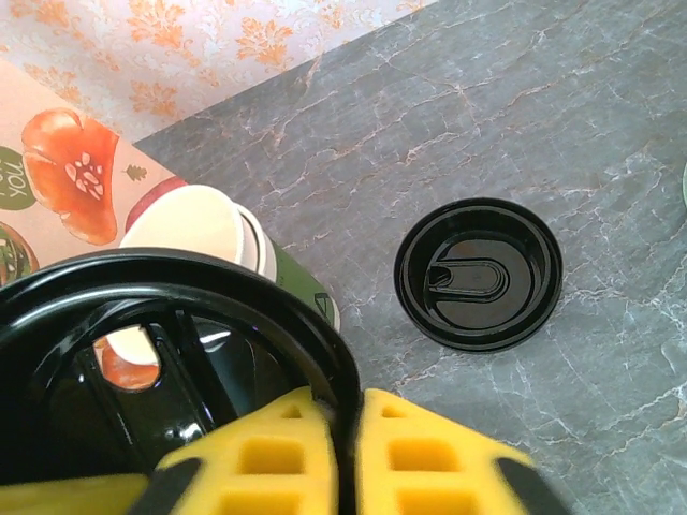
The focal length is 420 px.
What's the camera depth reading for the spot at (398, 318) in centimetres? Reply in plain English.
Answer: From the look of it, the spot at (398, 318) is 27.4 centimetres from the camera.
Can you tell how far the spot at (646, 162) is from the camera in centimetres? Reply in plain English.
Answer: The estimated depth of the spot at (646, 162) from the camera is 24.2 centimetres.
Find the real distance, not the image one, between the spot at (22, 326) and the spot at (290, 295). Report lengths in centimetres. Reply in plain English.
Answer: Going straight from the spot at (22, 326) to the spot at (290, 295) covers 5.0 centimetres.
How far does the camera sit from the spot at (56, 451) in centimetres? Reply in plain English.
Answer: In camera coordinates, the spot at (56, 451) has a depth of 9.1 centimetres.
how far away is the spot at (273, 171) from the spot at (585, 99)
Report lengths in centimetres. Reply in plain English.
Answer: distance from the spot at (585, 99) to the spot at (273, 171) is roughly 24.9 centimetres
